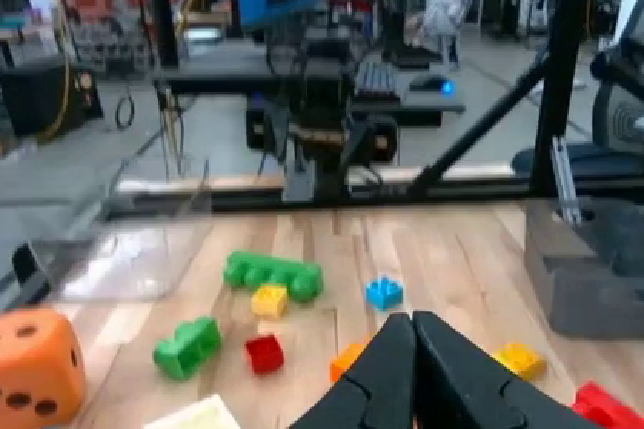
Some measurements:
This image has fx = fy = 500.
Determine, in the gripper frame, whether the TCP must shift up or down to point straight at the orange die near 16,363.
down

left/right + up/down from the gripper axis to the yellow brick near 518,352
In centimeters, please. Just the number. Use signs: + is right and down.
[+13.4, +20.6]

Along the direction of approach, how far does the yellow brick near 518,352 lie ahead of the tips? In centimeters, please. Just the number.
31.9

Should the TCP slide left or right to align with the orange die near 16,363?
left

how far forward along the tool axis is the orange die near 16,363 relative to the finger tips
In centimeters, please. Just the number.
24.3

